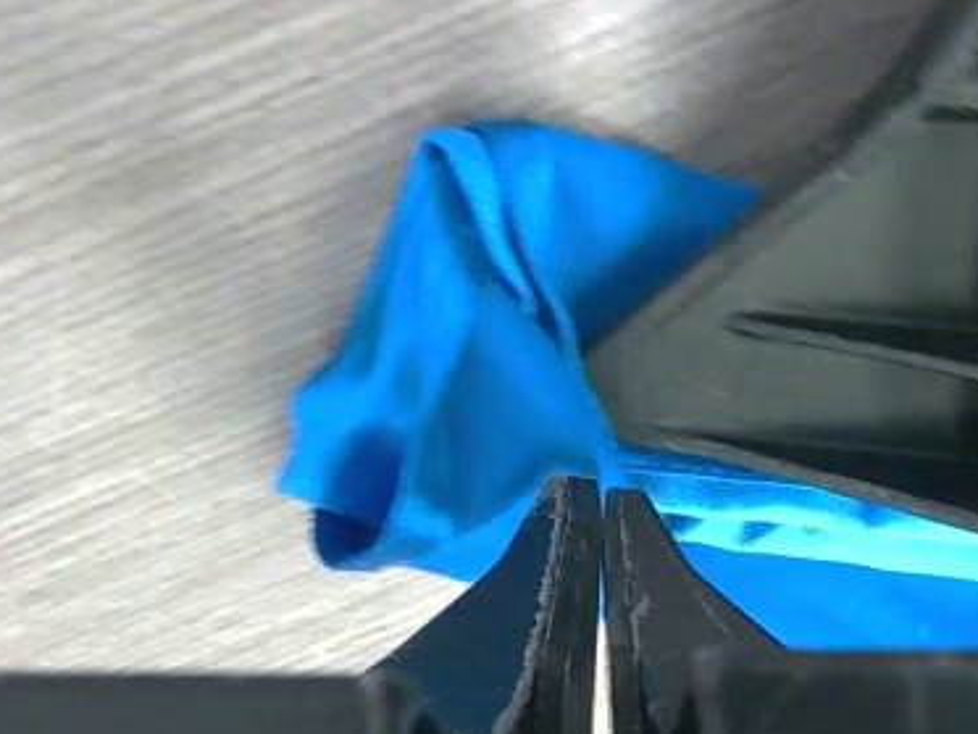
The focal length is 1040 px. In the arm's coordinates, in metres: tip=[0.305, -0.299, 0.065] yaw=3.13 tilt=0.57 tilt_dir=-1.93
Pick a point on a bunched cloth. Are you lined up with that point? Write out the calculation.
Bunched cloth: at (487, 319)
Where the gripper would land: (541, 384)
Gap right in the picture: about -0.011 m
Gap up in the picture: about 0.020 m
Picture right, in the arm's axes = (cos(yaw), sin(yaw)) = (cos(3.13), sin(3.13)) = (-1.000, 0.012)
Picture up, in the arm's axes = (-sin(yaw), cos(yaw)) = (-0.012, -1.000)
Move = gap right * picture right + gap up * picture up = -0.011 * (-1.000, 0.012) + 0.020 * (-0.012, -1.000) = (0.011, -0.020) m
New position = tip + move = (0.305, -0.299) + (0.011, -0.020) = (0.316, -0.319) m
Length of the move = sqrt(0.011^2 + (-0.020)^2) = 0.023 m
Lined up (within 0.02 m)? 0.023 >= 0.02, so no
